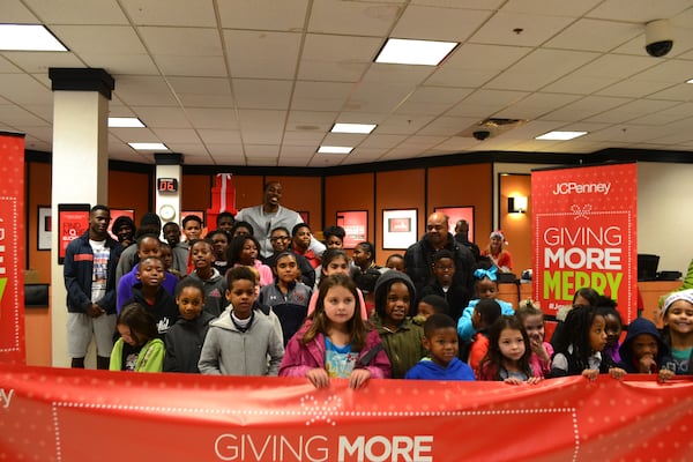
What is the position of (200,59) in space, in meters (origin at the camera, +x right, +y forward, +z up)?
(-1.44, 5.13, 1.68)

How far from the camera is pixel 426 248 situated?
4.21 metres

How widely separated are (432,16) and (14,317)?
352 cm

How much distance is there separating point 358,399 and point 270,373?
2.92 feet

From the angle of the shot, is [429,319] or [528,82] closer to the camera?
[429,319]

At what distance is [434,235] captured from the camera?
412 cm

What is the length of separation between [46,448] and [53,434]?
59 mm

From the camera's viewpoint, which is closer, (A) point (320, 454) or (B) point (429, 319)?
(A) point (320, 454)

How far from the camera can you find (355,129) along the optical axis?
27.7ft

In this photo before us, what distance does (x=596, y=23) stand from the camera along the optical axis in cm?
429

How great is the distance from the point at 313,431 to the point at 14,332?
1.70 m

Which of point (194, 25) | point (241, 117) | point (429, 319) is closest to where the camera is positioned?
point (429, 319)

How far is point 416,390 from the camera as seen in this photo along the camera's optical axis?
2.15m

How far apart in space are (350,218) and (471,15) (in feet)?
28.5

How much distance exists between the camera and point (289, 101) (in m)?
6.67

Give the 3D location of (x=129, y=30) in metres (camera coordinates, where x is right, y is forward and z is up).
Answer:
(-1.83, 4.42, 1.70)

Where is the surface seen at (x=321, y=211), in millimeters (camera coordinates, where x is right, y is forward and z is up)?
(-623, 13117, 478)

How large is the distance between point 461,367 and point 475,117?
5.71 meters

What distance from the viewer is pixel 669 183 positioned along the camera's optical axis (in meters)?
10.5

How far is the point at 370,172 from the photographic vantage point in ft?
40.2

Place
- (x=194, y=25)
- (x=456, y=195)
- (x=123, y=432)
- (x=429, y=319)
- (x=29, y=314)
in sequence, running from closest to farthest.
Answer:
1. (x=123, y=432)
2. (x=429, y=319)
3. (x=194, y=25)
4. (x=29, y=314)
5. (x=456, y=195)

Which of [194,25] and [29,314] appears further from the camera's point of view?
[29,314]

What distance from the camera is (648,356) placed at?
9.18 ft
